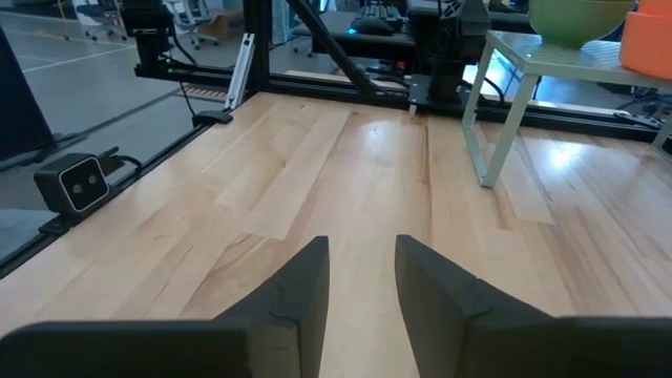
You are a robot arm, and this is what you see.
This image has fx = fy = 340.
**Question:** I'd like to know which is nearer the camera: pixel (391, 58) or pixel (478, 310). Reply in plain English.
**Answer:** Going with pixel (478, 310).

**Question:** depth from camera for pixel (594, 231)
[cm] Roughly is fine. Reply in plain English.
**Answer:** Its depth is about 36 centimetres.

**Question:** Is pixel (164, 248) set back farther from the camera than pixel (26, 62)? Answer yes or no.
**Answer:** No.

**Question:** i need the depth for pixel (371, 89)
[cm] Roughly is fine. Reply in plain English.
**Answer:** Maybe 64 centimetres.

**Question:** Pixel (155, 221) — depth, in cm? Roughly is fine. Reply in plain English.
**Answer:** It's about 33 centimetres away.

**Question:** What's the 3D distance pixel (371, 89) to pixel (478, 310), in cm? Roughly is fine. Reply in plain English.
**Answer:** It comes to 62 centimetres.

